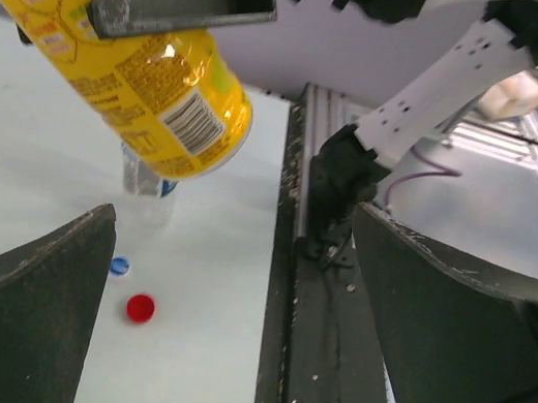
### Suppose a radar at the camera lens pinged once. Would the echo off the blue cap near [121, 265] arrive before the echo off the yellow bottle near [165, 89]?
no

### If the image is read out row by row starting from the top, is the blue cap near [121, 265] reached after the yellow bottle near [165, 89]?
yes

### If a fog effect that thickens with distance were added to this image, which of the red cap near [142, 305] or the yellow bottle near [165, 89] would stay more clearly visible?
the yellow bottle

